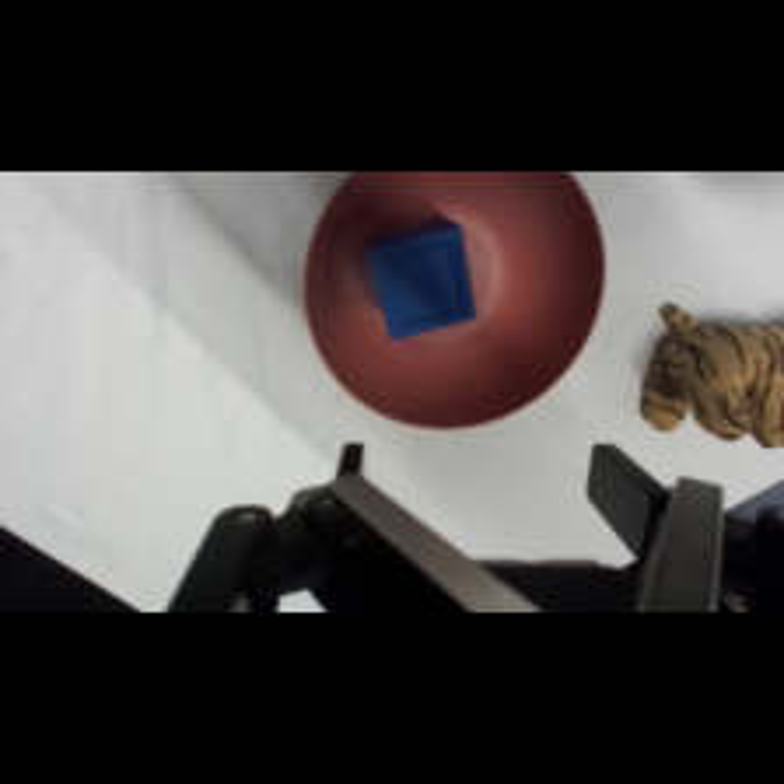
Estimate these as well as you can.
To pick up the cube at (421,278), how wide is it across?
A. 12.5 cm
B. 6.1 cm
B
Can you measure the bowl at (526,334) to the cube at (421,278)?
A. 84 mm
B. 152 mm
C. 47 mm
A
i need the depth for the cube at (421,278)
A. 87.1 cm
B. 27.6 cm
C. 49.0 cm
B
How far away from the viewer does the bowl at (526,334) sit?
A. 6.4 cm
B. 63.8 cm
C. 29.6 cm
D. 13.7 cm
C
